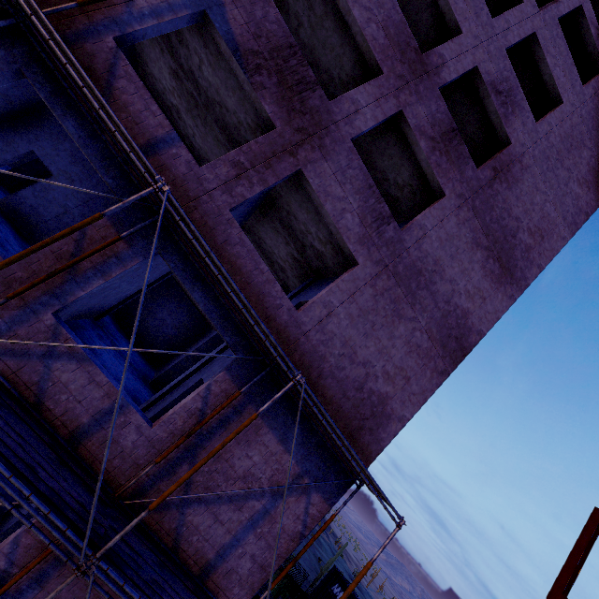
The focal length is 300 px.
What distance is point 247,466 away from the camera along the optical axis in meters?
6.84

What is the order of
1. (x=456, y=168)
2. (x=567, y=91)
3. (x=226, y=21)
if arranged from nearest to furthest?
(x=226, y=21) → (x=456, y=168) → (x=567, y=91)

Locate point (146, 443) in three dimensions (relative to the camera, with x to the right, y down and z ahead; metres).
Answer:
(-3.11, 2.92, 6.09)

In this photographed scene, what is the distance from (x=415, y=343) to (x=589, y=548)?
12.5 m

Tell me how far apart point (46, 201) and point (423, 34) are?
16052 mm

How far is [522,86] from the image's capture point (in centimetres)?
1306

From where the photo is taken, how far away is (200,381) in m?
9.09

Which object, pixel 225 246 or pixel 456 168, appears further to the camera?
pixel 456 168

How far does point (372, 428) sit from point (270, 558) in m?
3.86

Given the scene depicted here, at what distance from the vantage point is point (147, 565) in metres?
5.21

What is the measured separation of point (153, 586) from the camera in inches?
197

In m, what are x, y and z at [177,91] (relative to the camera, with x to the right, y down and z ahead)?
(-4.72, -8.06, 11.59)

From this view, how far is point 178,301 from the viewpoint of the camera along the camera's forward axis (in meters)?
17.5

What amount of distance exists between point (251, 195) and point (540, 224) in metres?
11.0

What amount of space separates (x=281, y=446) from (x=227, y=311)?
3.49 meters

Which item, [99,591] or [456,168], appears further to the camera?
[456,168]

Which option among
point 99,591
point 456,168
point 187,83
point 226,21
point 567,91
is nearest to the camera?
point 99,591

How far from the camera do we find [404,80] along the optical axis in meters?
8.95

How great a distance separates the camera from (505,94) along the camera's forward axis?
35.1ft

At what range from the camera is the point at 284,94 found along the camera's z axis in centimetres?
746

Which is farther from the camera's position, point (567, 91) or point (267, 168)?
point (567, 91)

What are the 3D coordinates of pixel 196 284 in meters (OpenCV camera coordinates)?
(-2.26, -0.32, 6.54)

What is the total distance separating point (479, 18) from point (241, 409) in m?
14.7
